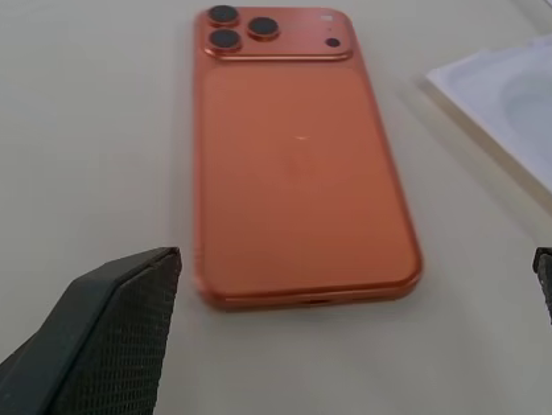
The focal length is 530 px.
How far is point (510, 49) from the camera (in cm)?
26.9
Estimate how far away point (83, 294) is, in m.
0.073
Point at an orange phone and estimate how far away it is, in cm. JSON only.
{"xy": [320, 171], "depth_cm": 19.4}
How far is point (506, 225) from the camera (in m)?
0.198
